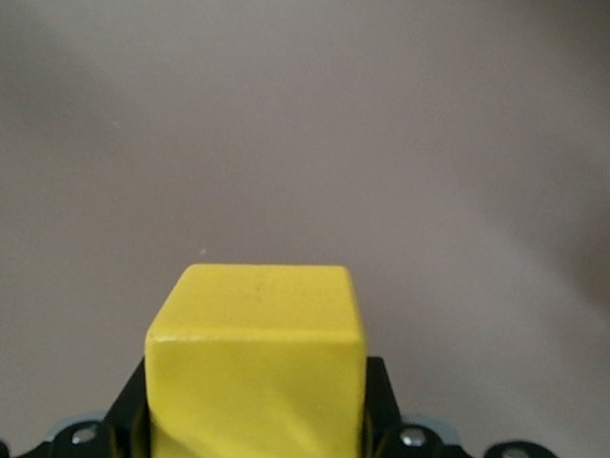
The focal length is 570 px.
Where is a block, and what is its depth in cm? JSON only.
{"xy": [257, 392], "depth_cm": 12.7}
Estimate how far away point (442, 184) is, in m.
0.466
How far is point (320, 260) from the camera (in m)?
0.477
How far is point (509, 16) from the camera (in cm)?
44.8
